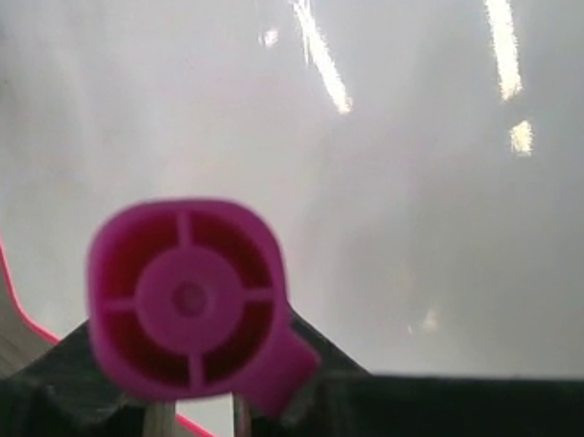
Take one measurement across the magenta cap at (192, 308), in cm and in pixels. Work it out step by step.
Actual size ≈ 1.8 cm
Edge pixels: (89, 308), (289, 308)
Size in the image = 289 − 89 = 200 px
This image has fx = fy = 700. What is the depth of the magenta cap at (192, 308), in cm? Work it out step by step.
Distance = focal length × actual size / size in the image = 700 × 1.8 / 200 = 6.3 cm
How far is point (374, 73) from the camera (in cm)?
20.4
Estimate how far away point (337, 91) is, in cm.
21.5
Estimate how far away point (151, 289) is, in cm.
6.1
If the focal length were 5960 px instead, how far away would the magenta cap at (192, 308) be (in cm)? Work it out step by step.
Distance = focal length × actual size / size in the image = 5960 × 1.8 / 200 = 53.6 cm
